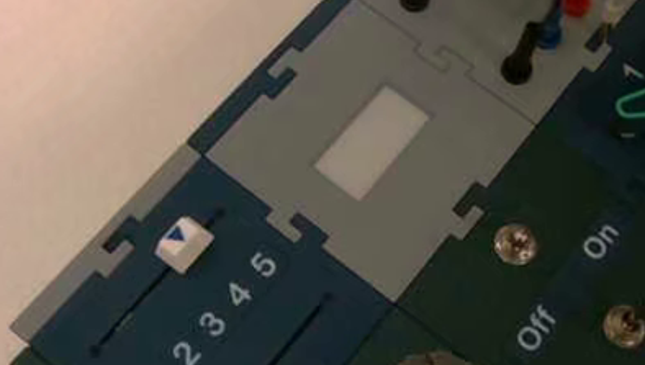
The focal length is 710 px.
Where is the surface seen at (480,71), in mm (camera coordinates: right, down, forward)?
(69, -48, 312)

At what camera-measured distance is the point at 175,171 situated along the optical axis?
30.2 centimetres

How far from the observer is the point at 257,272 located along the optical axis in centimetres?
28.2

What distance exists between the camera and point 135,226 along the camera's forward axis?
293mm

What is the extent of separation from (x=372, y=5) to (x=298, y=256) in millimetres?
120

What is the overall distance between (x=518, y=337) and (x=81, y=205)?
0.802 feet

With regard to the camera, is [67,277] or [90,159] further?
[90,159]

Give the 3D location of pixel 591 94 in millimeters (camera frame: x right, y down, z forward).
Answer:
(117, -38, 306)

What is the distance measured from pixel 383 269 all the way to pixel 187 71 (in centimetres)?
19.7

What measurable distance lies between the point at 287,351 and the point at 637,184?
161 mm

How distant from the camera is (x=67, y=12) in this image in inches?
17.15

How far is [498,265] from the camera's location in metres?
0.279

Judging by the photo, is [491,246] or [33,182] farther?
[33,182]

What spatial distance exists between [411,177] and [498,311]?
6.6 cm

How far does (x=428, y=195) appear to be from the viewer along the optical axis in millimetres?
291

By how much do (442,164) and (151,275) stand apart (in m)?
0.126

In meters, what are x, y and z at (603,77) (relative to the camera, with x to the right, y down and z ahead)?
(0.123, -0.046, 0.308)

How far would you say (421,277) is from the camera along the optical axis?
278mm

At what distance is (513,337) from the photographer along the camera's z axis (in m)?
0.268

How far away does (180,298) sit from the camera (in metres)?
0.279

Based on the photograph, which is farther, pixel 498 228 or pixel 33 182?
pixel 33 182
